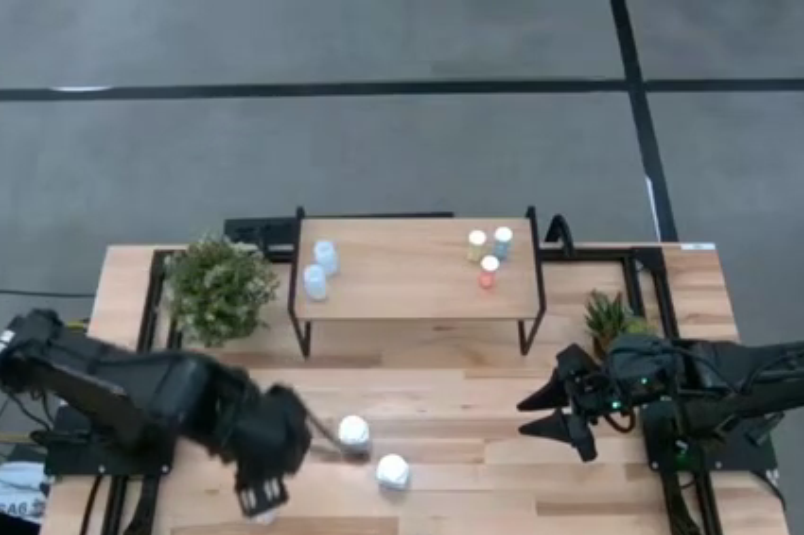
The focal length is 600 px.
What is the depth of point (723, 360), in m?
0.749
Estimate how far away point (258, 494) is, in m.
0.694
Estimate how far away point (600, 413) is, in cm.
80.9
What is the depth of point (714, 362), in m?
0.749
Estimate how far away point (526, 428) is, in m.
0.835
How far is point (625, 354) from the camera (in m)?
0.728
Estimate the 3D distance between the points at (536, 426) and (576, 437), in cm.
8.0
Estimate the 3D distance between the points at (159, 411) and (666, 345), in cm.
56.2
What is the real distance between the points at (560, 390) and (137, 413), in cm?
62.3
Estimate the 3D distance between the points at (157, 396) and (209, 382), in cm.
4.7
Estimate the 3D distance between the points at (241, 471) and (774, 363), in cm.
66.7
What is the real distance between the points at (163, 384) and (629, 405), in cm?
57.4
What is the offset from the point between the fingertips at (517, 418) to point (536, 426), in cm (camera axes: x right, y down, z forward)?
1.7, 0.5, -4.4
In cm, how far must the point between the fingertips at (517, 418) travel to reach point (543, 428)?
5.4
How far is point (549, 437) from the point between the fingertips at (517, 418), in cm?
5.8
